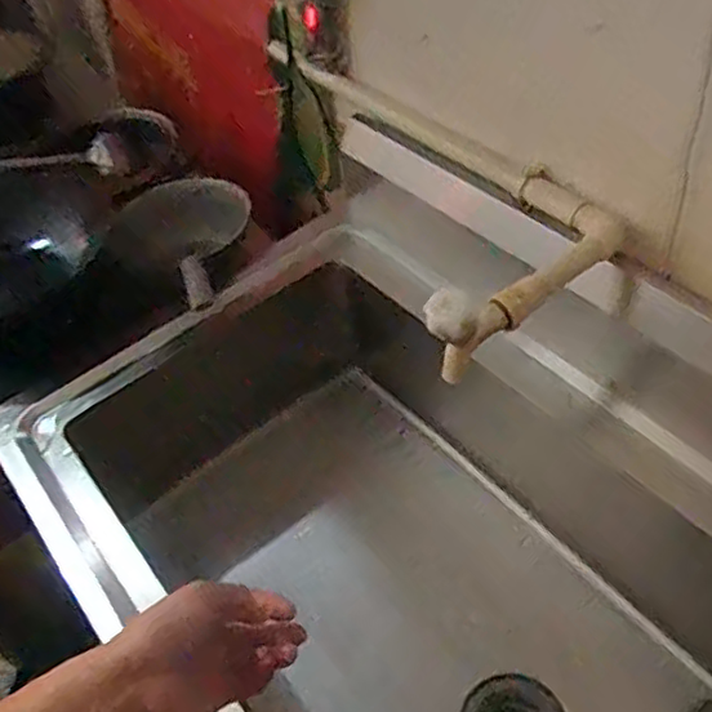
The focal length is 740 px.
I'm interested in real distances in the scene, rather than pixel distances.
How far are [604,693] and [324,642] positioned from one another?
0.370 metres

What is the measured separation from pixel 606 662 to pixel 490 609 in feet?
0.533

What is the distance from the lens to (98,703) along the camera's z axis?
1.340 ft

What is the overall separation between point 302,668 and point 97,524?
343 mm

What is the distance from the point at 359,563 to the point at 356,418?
20.4 cm

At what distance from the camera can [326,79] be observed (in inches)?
42.18

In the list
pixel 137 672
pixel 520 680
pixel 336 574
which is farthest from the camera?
pixel 336 574

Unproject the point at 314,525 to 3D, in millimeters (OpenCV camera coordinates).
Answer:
(-58, 236, 1028)

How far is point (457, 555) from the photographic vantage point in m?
1.031

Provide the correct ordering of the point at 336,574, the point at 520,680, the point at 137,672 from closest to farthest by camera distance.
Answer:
the point at 137,672 → the point at 520,680 → the point at 336,574

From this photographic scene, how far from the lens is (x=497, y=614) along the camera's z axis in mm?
1003

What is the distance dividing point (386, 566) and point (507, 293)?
52.5cm

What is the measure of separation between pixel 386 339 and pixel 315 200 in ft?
0.915

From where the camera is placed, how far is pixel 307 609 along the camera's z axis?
1033 millimetres

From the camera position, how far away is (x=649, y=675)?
0.864m

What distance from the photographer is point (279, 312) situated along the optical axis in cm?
100.8

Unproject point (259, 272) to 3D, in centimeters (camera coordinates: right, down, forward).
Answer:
(-13.6, -11.8, 105.1)

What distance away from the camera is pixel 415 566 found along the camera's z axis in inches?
40.76

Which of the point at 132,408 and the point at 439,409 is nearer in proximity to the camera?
the point at 132,408

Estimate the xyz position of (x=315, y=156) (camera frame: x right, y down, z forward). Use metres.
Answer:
(-0.065, -0.317, 1.177)

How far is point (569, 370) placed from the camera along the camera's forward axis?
951mm

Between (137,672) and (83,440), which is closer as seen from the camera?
(137,672)
